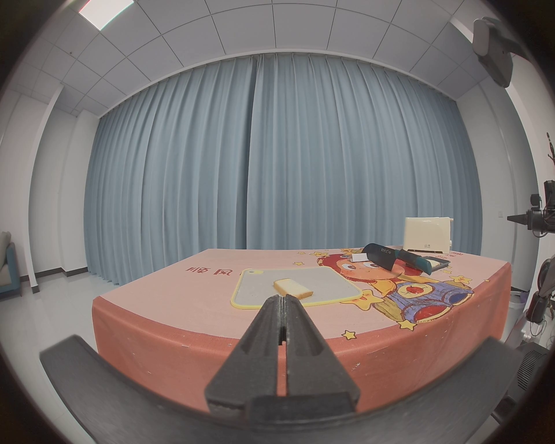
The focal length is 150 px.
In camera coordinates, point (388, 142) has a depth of 115.6cm.
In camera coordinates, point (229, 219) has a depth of 122.9cm.
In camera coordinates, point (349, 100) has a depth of 117.9cm.
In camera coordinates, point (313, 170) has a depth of 119.4cm.
